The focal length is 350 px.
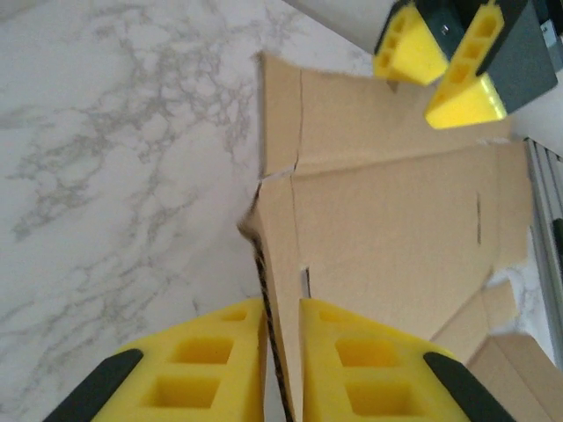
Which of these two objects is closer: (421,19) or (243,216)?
(421,19)

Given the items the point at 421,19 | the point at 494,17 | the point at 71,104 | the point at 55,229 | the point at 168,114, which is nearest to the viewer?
the point at 494,17

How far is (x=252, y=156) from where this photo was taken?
0.382m

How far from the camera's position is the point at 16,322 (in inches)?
8.88

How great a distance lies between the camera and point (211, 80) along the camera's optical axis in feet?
1.379

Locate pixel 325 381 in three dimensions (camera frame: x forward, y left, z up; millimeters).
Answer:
(56, -7, -28)

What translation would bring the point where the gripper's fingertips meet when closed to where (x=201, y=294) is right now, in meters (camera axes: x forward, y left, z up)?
(0.186, 0.065, -0.040)

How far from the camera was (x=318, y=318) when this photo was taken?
0.078 m

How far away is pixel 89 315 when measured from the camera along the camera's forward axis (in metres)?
0.243

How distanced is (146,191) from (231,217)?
3.18 inches

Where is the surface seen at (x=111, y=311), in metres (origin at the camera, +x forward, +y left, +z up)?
(0.250, 0.123, -0.075)

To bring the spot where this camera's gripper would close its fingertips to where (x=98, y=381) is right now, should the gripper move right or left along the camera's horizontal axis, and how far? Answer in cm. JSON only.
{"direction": "left", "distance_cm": 3.0}

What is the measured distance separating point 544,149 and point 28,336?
868 mm

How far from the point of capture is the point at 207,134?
37.2 cm

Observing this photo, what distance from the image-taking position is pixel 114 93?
354 mm

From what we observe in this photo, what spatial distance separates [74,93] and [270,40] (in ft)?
0.971

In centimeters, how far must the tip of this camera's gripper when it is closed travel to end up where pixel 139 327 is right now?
19.6

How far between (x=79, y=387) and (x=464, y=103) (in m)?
0.202

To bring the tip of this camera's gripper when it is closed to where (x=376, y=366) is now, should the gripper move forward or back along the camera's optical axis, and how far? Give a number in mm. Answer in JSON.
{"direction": "back", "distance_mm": 25}

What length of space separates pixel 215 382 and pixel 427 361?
3.7 cm

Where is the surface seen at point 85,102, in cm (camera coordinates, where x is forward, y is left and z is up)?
(33.5, 19.1, 10.5)

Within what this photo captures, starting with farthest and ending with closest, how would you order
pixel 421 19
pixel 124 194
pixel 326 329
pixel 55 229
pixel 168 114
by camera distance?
pixel 168 114
pixel 124 194
pixel 55 229
pixel 421 19
pixel 326 329

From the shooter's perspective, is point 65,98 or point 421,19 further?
point 65,98

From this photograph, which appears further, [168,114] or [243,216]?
[168,114]

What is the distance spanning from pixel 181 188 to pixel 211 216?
0.130 ft

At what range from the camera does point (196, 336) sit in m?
0.070

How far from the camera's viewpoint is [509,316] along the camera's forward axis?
39.5cm
